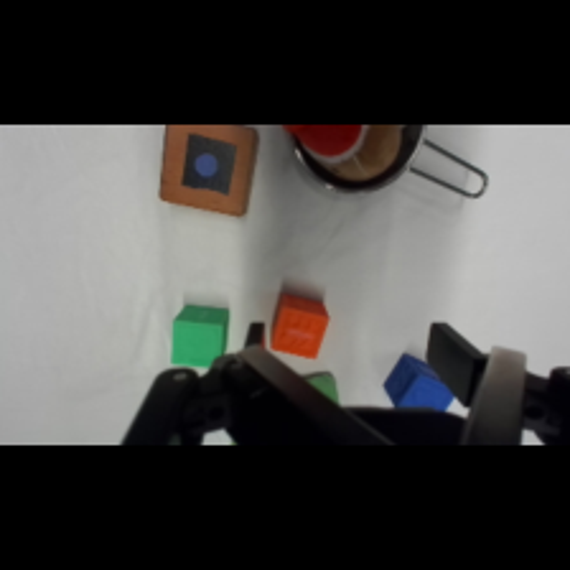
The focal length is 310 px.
Query: If something struck the green block seen at <199, 334> on its right as seen in the photo, would the green block seen at <199, 334> move toward the middle or the edge of the frame?
Result: The edge.
Query: Which way does the red block seen at <301, 324> slide in the picture if it's pulled away from the green block seen at <199, 334>, right or left?
Result: Right.
